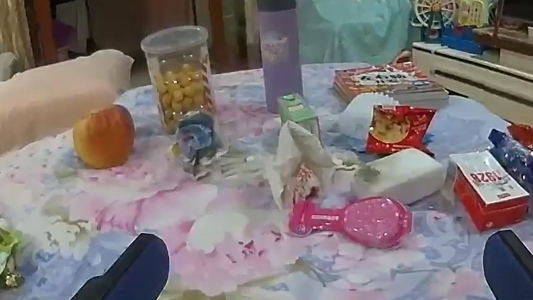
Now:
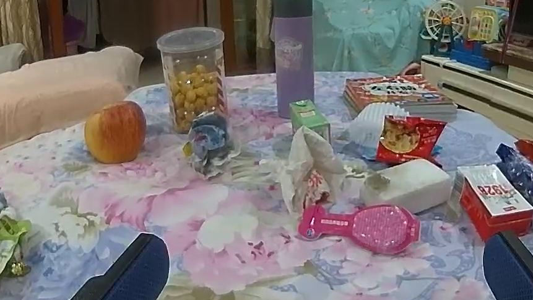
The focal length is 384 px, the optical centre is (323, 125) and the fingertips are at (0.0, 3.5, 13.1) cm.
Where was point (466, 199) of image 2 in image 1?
[460, 188]
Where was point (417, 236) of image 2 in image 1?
[410, 227]
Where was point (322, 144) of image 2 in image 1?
[309, 138]
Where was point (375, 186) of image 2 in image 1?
[365, 178]
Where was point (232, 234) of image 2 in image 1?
[222, 234]
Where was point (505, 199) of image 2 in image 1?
[499, 185]
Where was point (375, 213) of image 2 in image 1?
[366, 206]
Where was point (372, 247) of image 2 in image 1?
[364, 241]
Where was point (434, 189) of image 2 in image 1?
[426, 178]
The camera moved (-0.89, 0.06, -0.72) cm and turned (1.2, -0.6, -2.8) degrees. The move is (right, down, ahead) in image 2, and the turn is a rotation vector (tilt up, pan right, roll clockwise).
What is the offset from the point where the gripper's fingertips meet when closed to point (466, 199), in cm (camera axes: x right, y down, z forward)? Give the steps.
Same point in image 1: (460, 188)
Lens distortion: small
Without the rotation = (460, 188) rotated by (-1.2, 0.6, 2.8) degrees = (462, 203)
Disparity in x = 462 - 466 = -4 px, too small to triangulate
Depth by eye: about 34.8 cm
Right of the camera: about 13.8 cm
Down from the camera: about 7.2 cm
Offset = (right, down, depth) - fingertips = (13.8, 7.2, 34.8) - (0.0, 3.5, 13.1) = (13.8, 3.7, 21.7) cm
Is that point where the fingertips would close? no
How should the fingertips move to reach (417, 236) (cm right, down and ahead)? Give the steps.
Same point in image 1: (410, 227)
Lens distortion: small
Without the rotation = (410, 227) rotated by (-1.2, 0.6, 2.8) degrees = (409, 240)
Disparity in x = 409 - 417 = -8 px, too small to triangulate
Depth by eye: about 30.4 cm
Right of the camera: about 7.8 cm
Down from the camera: about 9.2 cm
Offset = (right, down, depth) - fingertips = (7.8, 9.2, 30.4) - (0.0, 3.5, 13.1) = (7.8, 5.7, 17.3) cm
Is that point where the fingertips would close? no
